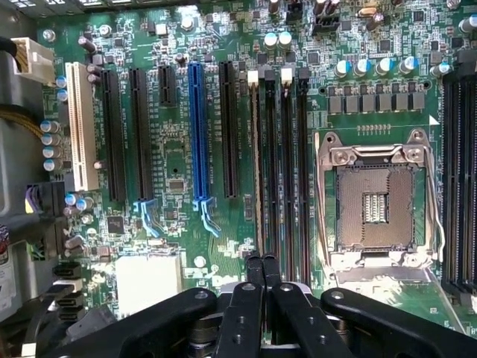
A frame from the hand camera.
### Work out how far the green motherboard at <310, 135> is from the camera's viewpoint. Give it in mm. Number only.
196

